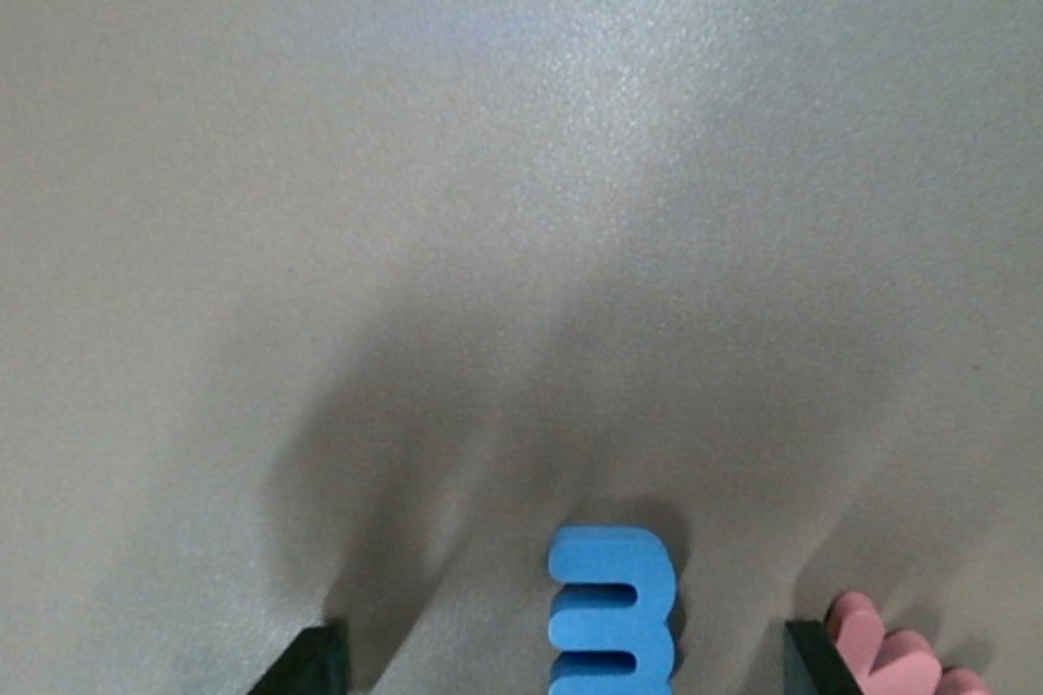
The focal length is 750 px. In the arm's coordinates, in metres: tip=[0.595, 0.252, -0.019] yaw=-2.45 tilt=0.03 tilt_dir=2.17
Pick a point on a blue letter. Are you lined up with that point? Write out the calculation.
Blue letter: at (615, 624)
Spot straight below the gripper: (565, 634)
Gap right in the picture ~ 0.012 m
Gap up in the picture ~ 0.012 m
Picture right, in the arm's axes = (cos(yaw), sin(yaw)) = (cos(-2.45), sin(-2.45)) = (-0.770, -0.638)
Picture up, in the arm's axes = (-sin(yaw), cos(yaw)) = (0.638, -0.770)
Move = gap right * picture right + gap up * picture up = 0.012 * (-0.770, -0.638) + 0.012 * (0.638, -0.770) = (-0.002, -0.017) m
Goal = tip + move = (0.595, 0.252) + (-0.002, -0.017) = (0.593, 0.235) m
Distance to move = sqrt((-0.002)**2 + (-0.017)**2) = 0.017 m
Lined up (within 0.02 m)? 0.017 < 0.02, so yes
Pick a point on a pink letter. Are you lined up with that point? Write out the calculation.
Pink letter: at (901, 667)
Spot straight below the gripper: (565, 634)
Gap right in the picture ~ 0.066 m
Gap up in the picture ~ 0.003 m
Picture right, in the arm's axes = (cos(yaw), sin(yaw)) = (cos(-2.45), sin(-2.45)) = (-0.770, -0.638)
Picture up, in the arm's axes = (-sin(yaw), cos(yaw)) = (0.638, -0.770)
Move = gap right * picture right + gap up * picture up = 0.066 * (-0.770, -0.638) + 0.003 * (0.638, -0.770) = (-0.049, -0.044) m
Goal = tip + move = (0.595, 0.252) + (-0.049, -0.044) = (0.546, 0.208) m
Distance to move = sqrt((-0.049)**2 + (-0.044)**2) = 0.066 m
Lined up (within 0.02 m)? 0.066 >= 0.02, so no
